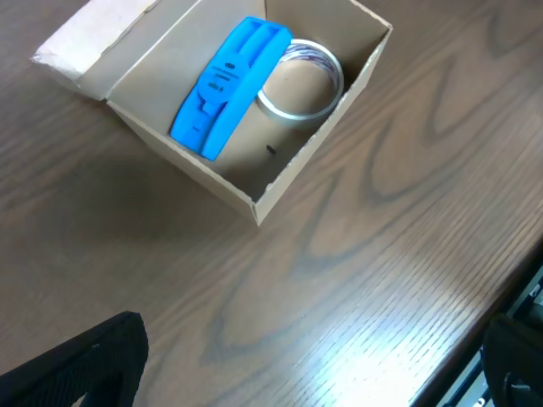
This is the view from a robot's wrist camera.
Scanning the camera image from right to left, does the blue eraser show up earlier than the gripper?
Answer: no
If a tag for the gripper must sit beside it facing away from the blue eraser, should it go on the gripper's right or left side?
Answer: right
